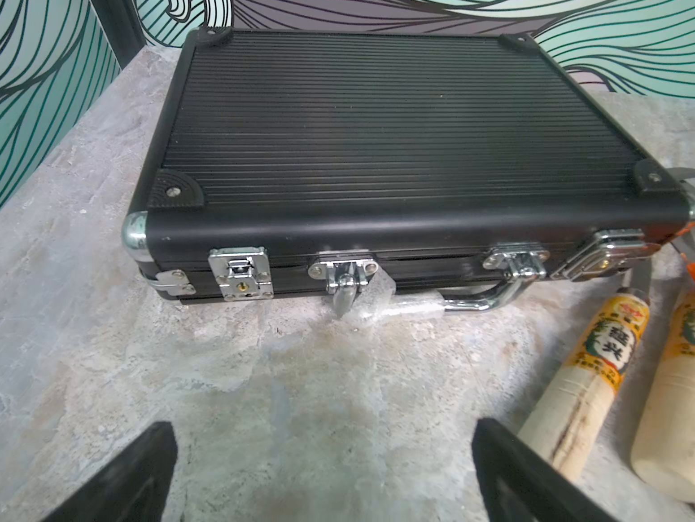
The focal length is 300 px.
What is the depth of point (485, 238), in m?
0.152
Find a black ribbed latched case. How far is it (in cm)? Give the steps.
Position in the image: (420, 150)
Edge pixels: (145, 163), (657, 163)
Apparent size = 657 - 145 = 512 px
True size: about 28.2 cm
Distance = focal length * true size / apparent size = 300 * 28.2 / 512 = 16.5 cm
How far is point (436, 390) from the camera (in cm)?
16.3
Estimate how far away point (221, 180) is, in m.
0.150
